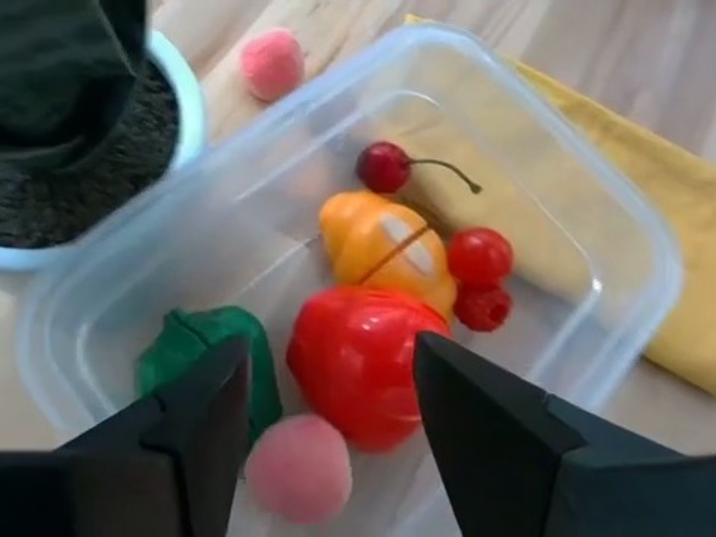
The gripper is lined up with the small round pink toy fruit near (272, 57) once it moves 0.9 in to the left and 2.9 in up.
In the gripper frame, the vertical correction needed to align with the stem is 1.1 in up.
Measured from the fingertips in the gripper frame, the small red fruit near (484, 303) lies 2.6 in to the right, 1.0 in down and 3.4 in forward.
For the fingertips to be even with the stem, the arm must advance 4.6 in.
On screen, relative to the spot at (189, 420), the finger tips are higher.
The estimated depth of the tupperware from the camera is 8.5 in.
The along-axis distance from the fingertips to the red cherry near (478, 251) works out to 3.5 in.
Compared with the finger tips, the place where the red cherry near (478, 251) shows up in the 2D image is higher.
